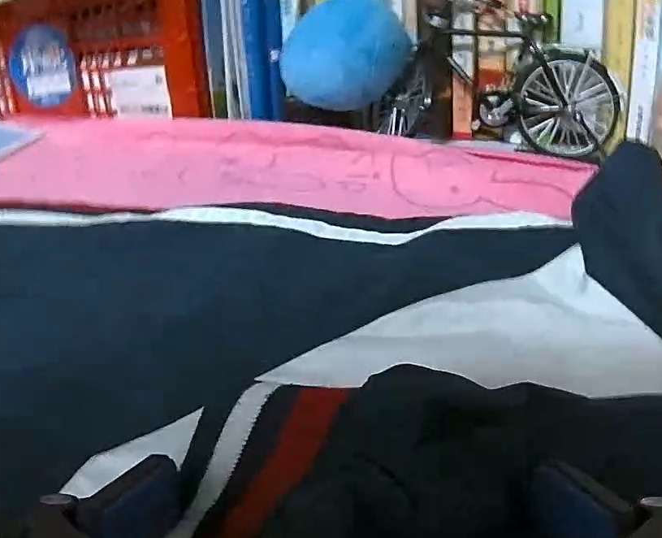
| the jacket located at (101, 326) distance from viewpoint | 22 centimetres. |
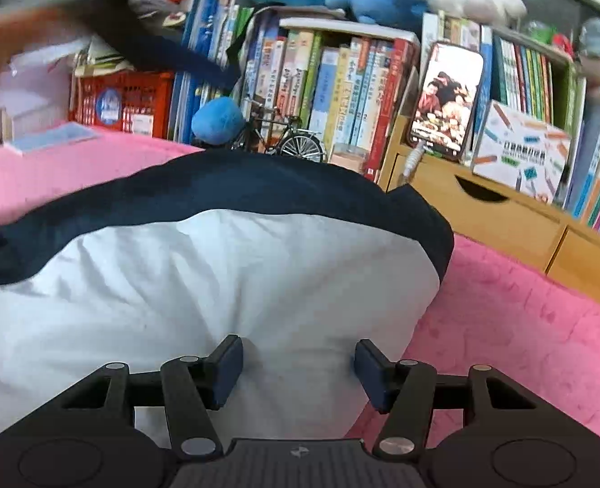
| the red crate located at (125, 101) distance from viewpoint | 54 centimetres. |
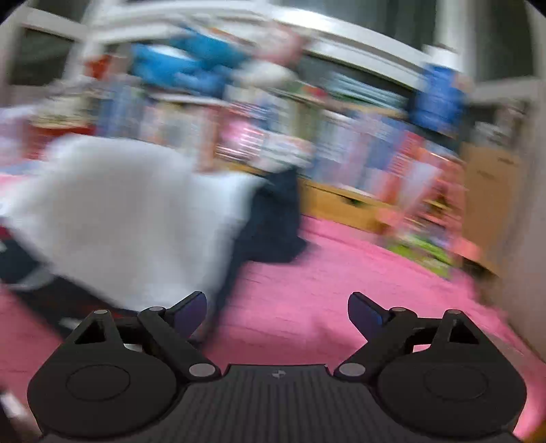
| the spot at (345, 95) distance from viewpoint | 61 centimetres. |
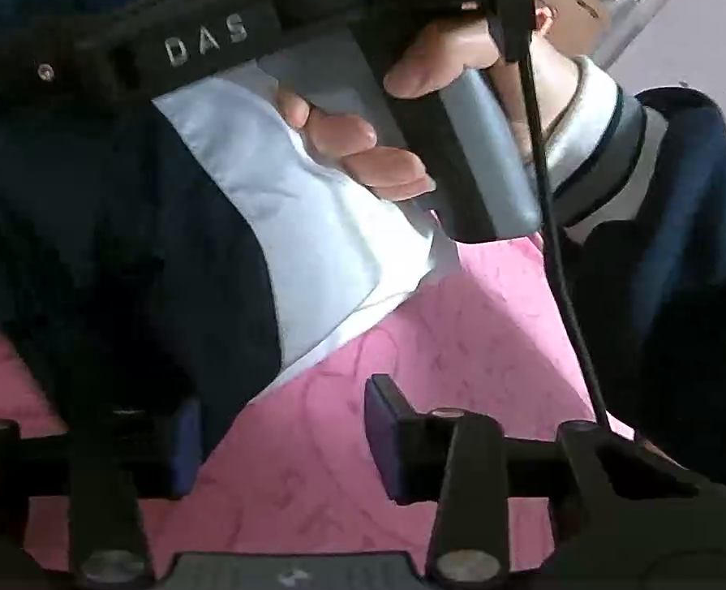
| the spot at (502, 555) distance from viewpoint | 7 centimetres. |
